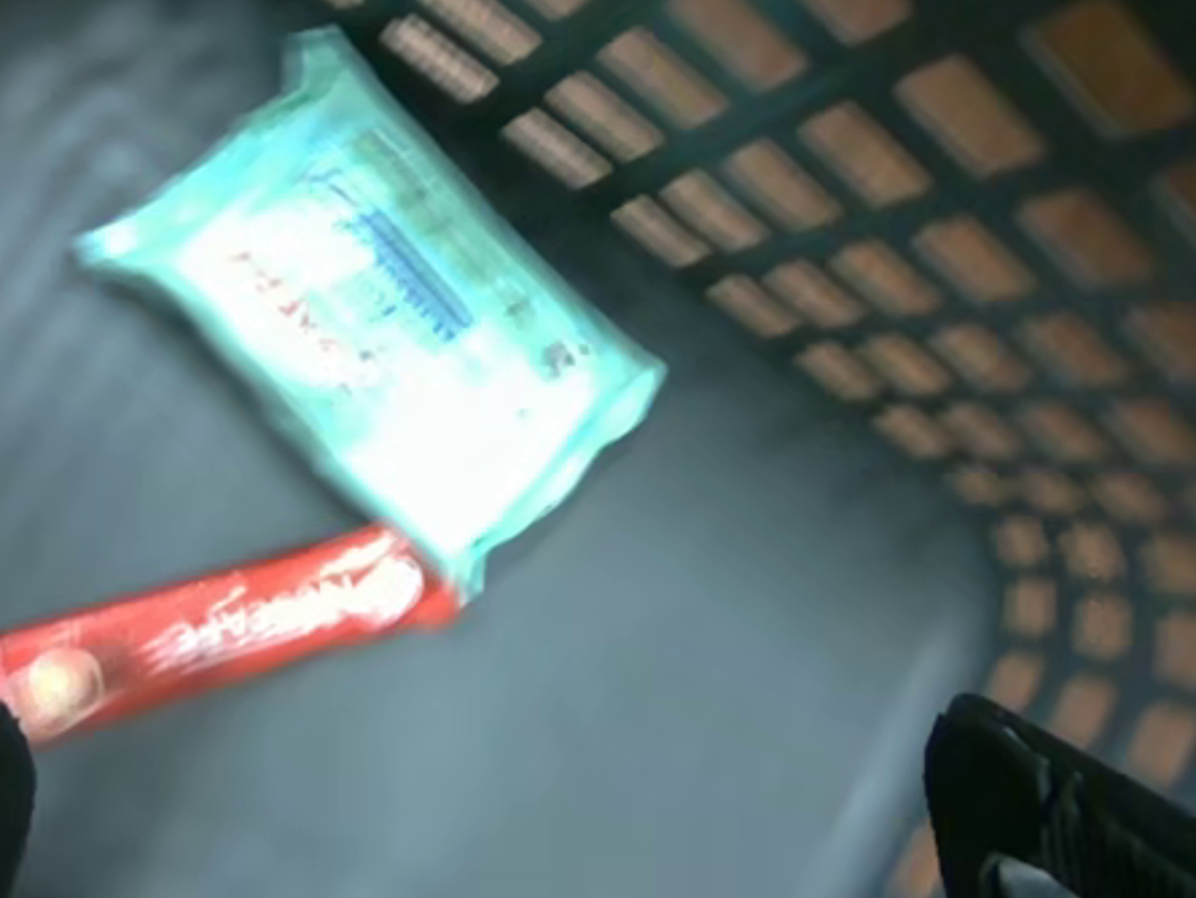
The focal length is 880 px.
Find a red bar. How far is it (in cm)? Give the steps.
Pixel: (133, 641)
Opposite edges: (99, 605), (128, 714)
Apparent span = √((128 − 99)² + (714 − 605)²) = 113 px
True span ≈ 2.8 cm
Distance = focal length × true span / apparent span = 880 × 2.8 / 113 = 21.8 cm
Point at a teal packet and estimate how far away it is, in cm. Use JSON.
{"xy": [374, 334], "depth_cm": 20.7}
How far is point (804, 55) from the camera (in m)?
0.15
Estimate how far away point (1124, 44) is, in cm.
12.4
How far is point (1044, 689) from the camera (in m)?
0.28
